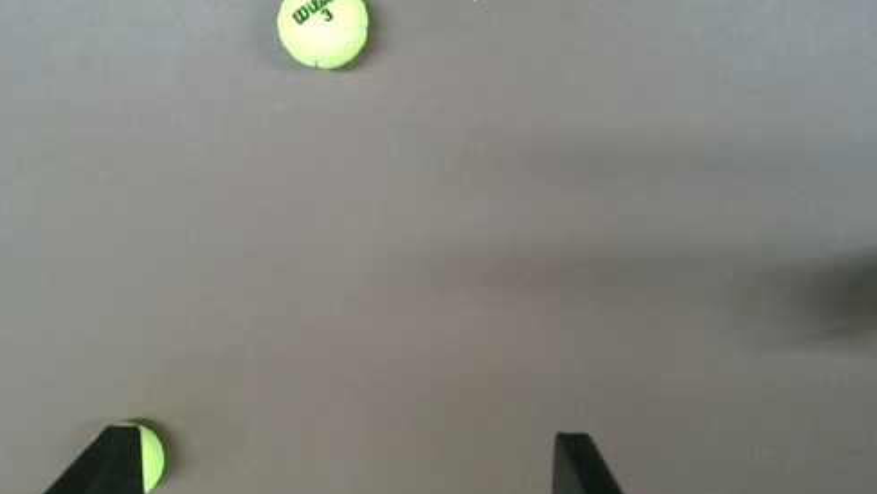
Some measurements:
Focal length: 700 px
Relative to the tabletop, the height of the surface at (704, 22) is 0.0 centimetres.
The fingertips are 44.3 centimetres off the tabletop.
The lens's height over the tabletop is 59.1 centimetres.
